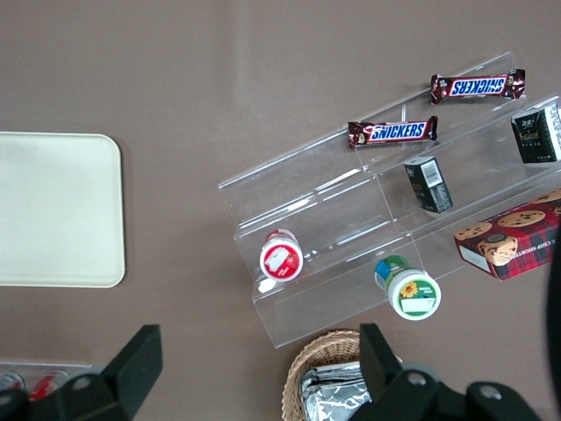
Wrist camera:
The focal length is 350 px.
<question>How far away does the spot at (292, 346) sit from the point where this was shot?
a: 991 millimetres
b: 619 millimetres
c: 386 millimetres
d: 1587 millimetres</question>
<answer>b</answer>
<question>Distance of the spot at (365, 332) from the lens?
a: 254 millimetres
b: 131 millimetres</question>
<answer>b</answer>
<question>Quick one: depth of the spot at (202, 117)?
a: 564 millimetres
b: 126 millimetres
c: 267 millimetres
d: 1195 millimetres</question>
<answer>a</answer>
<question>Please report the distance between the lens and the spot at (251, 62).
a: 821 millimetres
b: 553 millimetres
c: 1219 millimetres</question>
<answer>b</answer>
